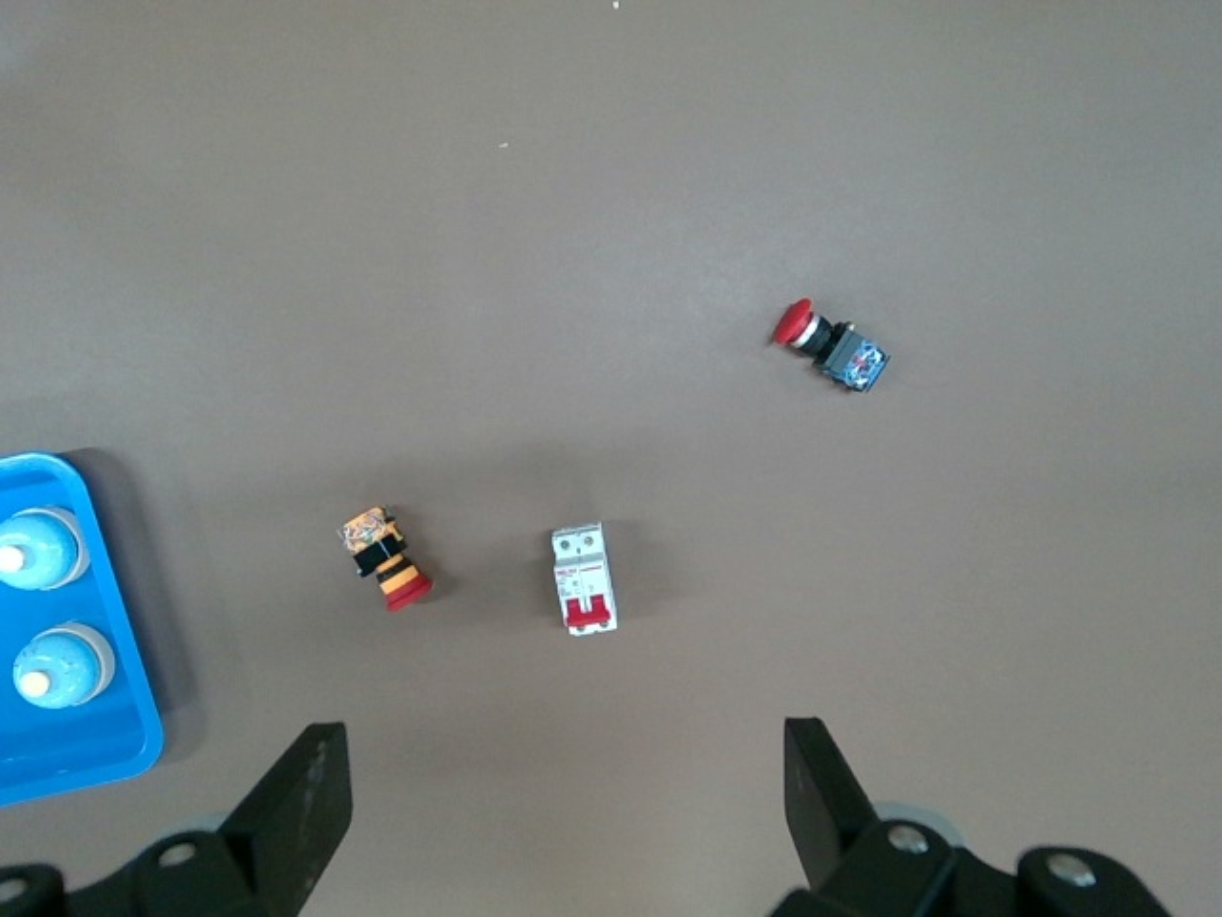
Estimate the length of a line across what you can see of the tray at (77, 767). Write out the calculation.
True size ≈ 24.9 cm
Edge pixels: (83, 478), (83, 788)
Size in pixels = 788 - 478 = 310 px
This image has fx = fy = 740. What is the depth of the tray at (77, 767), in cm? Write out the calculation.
Depth = focal length × true size / size in pixels = 740 × 24.9 / 310 = 59.4 cm
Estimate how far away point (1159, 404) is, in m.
0.567
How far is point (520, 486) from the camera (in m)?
0.575
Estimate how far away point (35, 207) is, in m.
0.545
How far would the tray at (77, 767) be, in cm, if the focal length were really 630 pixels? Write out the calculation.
Depth = focal length × true size / size in pixels = 630 × 24.9 / 310 = 50.6 cm
